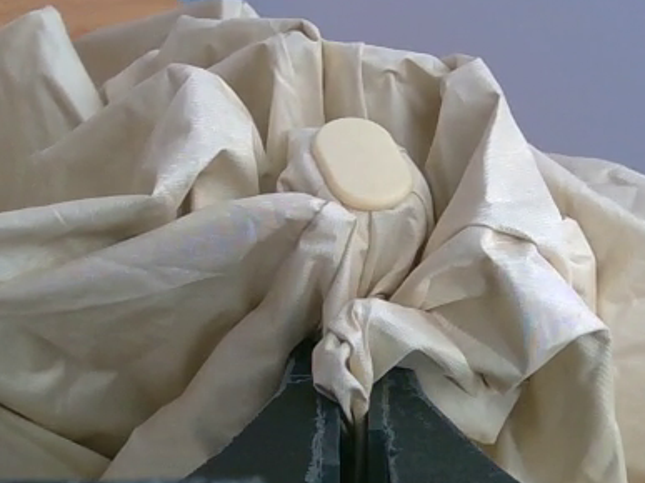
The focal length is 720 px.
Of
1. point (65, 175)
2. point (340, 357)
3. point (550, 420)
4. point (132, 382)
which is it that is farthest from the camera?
point (65, 175)

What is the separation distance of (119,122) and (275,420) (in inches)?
3.78

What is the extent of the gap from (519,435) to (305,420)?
5.6 cm

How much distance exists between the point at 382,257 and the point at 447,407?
3.0 cm

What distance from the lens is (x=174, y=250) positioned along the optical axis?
0.134 metres

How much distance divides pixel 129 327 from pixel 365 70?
0.253 ft

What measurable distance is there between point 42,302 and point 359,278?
0.204ft

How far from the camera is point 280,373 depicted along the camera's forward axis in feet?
0.411

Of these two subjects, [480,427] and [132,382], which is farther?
[132,382]

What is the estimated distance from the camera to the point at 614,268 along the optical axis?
17.6cm

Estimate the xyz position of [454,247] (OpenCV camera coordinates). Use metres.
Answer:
(0.024, 0.001, 0.128)

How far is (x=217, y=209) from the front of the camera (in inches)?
5.22

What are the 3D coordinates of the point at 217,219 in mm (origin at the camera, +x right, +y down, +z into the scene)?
(-19, -4, 132)

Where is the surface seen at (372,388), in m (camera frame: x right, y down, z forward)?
(0.008, 0.023, 0.110)

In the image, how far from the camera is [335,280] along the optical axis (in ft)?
0.403

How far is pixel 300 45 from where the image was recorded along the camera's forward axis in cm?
16.3

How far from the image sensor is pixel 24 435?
0.523ft

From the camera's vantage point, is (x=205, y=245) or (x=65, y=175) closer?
(x=205, y=245)

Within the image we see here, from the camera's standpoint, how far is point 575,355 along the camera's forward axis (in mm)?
124

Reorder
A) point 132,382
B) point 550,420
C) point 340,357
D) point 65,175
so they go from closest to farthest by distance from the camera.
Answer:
point 340,357 → point 550,420 → point 132,382 → point 65,175

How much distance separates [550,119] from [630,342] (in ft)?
1.934

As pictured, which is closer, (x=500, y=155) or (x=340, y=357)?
(x=340, y=357)

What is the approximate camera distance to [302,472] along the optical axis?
0.260 feet
